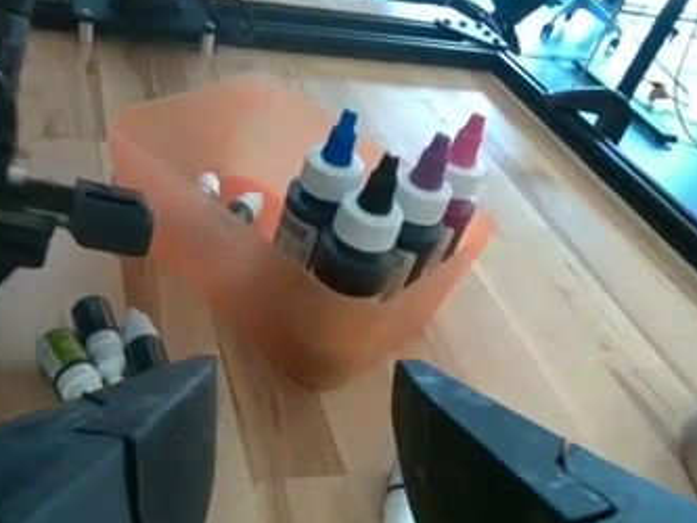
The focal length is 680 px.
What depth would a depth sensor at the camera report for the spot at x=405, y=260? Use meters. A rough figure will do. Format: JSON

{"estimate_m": 0.32}

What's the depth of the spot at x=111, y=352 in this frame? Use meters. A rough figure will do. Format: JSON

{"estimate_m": 0.29}

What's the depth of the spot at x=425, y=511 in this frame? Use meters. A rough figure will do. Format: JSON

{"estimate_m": 0.09}

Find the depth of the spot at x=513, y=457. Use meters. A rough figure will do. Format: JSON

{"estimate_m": 0.07}

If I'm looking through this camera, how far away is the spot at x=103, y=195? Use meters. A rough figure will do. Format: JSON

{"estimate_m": 0.26}

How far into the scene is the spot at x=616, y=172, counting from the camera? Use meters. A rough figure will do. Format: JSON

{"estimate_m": 0.60}

